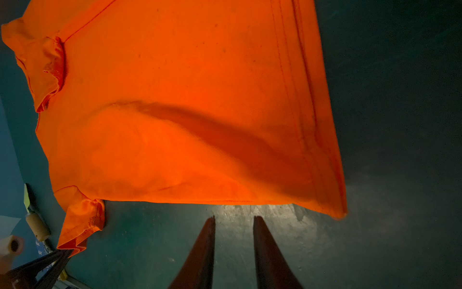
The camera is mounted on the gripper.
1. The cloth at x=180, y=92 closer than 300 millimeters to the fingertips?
Yes
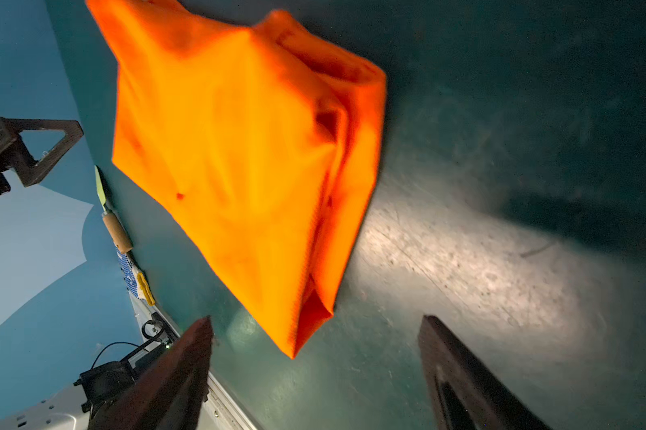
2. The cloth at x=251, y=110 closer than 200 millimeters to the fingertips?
Yes
